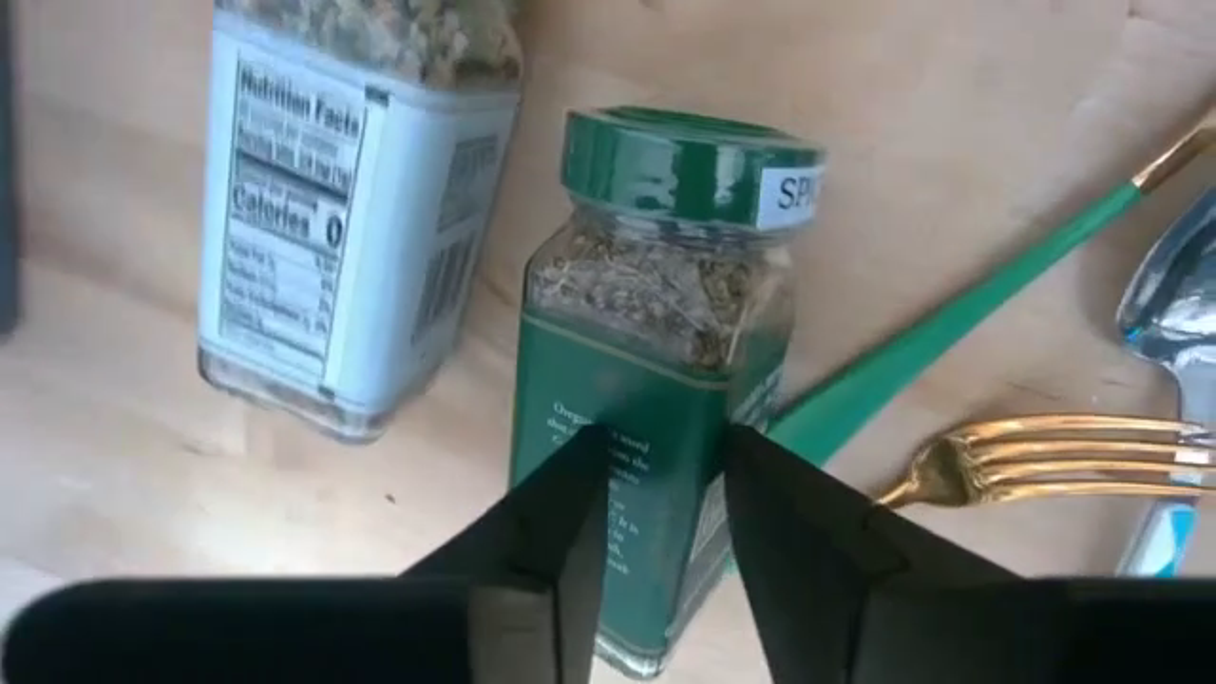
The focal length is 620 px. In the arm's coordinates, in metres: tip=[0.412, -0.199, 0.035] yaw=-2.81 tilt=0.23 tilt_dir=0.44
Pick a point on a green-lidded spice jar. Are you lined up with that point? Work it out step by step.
Green-lidded spice jar: at (656, 363)
Spot straight below the gripper: (669, 454)
Error right in the image ≈ -0.001 m
Error up in the image ≈ 0.022 m
Image right, in the arm's axes = (cos(yaw), sin(yaw)) = (cos(-2.81), sin(-2.81)) = (-0.946, -0.326)
Image up, in the arm's axes = (-sin(yaw), cos(yaw)) = (0.326, -0.946)
Move = error right · image right + error up · image up = -0.001 · (-0.946, -0.326) + 0.022 · (0.326, -0.946) = (0.008, -0.020) m
New position = tip + move = (0.412, -0.199) + (0.008, -0.020) = (0.420, -0.219) m
Distance to move = √(0.008² + (-0.020)²) = 0.022 m
Lined up (within 0.02 m)? 0.022 ≥ 0.02, so no
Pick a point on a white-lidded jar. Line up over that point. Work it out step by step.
White-lidded jar: at (352, 209)
Spot straight below the gripper: (669, 454)
Error right in the image ≈ -0.054 m
Error up in the image ≈ 0.043 m
Image right, in the arm's axes = (cos(yaw), sin(yaw)) = (cos(-2.81), sin(-2.81)) = (-0.946, -0.326)
Image up, in the arm's axes = (-sin(yaw), cos(yaw)) = (0.326, -0.946)
Move = error right · image right + error up · image up = -0.054 · (-0.946, -0.326) + 0.043 · (0.326, -0.946) = (0.065, -0.023) m
New position = tip + move = (0.412, -0.199) + (0.065, -0.023) = (0.477, -0.222) m
Distance to move = √(0.065² + (-0.023)²) = 0.069 m
Lined up to begin with (within 0.02 m)? 0.069 ≥ 0.02, so no
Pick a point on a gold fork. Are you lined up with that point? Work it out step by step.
Gold fork: at (1045, 462)
Spot straight below the gripper: (669, 454)
Error right in the image ≈ 0.078 m
Error up in the image ≈ -0.014 m
Image right, in the arm's axes = (cos(yaw), sin(yaw)) = (cos(-2.81), sin(-2.81)) = (-0.946, -0.326)
Image up, in the arm's axes = (-sin(yaw), cos(yaw)) = (0.326, -0.946)
Move = error right · image right + error up · image up = 0.078 · (-0.946, -0.326) + (-0.014) · (0.326, -0.946) = (-0.078, -0.012) m
New position = tip + move = (0.412, -0.199) + (-0.078, -0.012) = (0.334, -0.211) m
Distance to move = √((-0.078)² + (-0.012)²) = 0.079 m
Lined up (within 0.02 m)? 0.079 ≥ 0.02, so no
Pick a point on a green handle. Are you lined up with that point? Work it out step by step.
Green handle: at (950, 323)
Spot straight below the gripper: (669, 454)
Error right in the image ≈ 0.054 m
Error up in the image ≈ 0.015 m
Image right, in the arm's axes = (cos(yaw), sin(yaw)) = (cos(-2.81), sin(-2.81)) = (-0.946, -0.326)
Image up, in the arm's axes = (-sin(yaw), cos(yaw)) = (0.326, -0.946)
Move = error right · image right + error up · image up = 0.054 · (-0.946, -0.326) + 0.015 · (0.326, -0.946) = (-0.046, -0.032) m
New position = tip + move = (0.412, -0.199) + (-0.046, -0.032) = (0.366, -0.231) m
Distance to move = √((-0.046)² + (-0.032)²) = 0.056 m
Lined up (within 0.02 m)? 0.056 ≥ 0.02, so no
